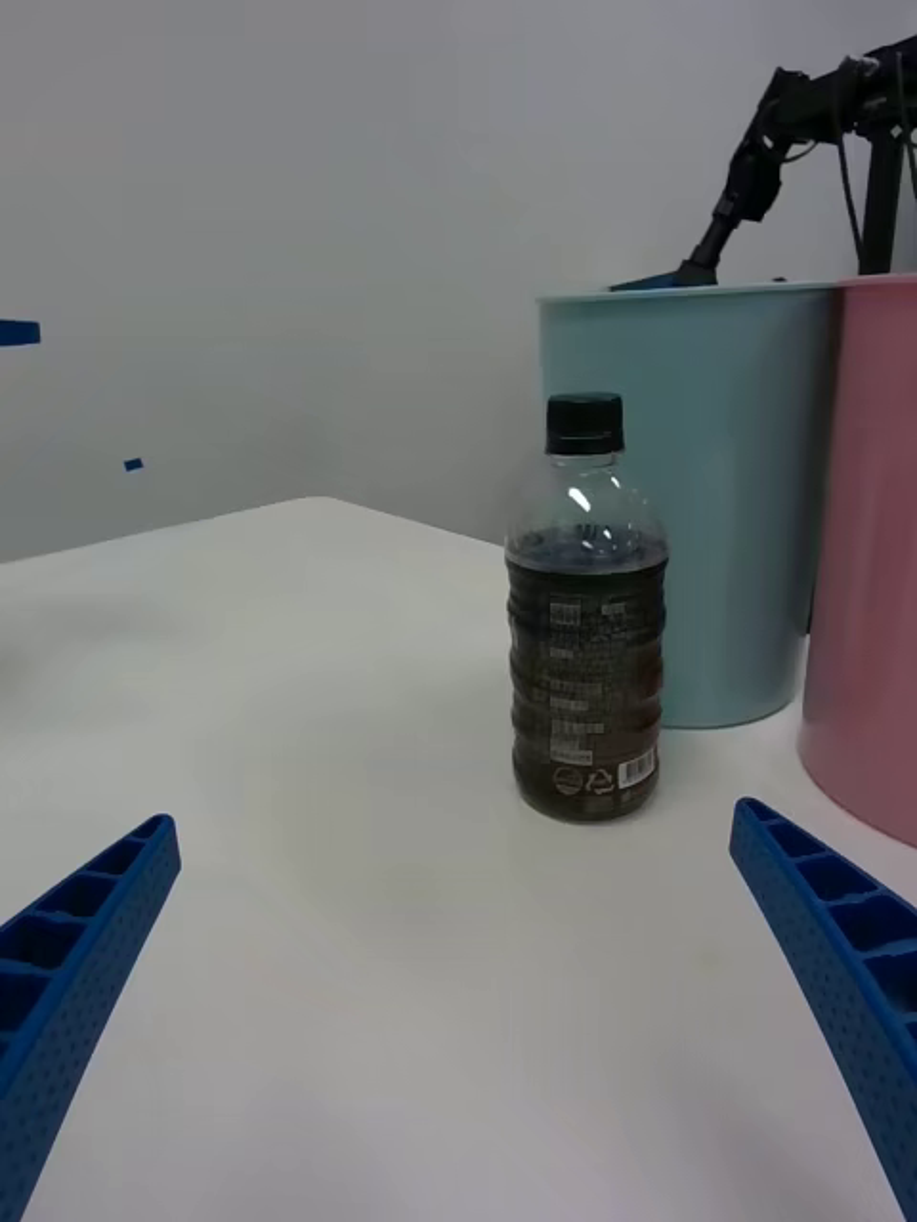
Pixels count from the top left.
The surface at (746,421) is 6.4 inches above the table.
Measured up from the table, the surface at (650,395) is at 6.9 inches.
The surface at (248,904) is 0.0 inches above the table.
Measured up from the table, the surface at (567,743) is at 1.7 inches.
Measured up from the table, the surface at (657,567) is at 4.6 inches.
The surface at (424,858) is 0.0 inches above the table.
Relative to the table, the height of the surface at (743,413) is 6.6 inches.
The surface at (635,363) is 7.5 inches above the table.
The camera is 8.5 inches above the table.
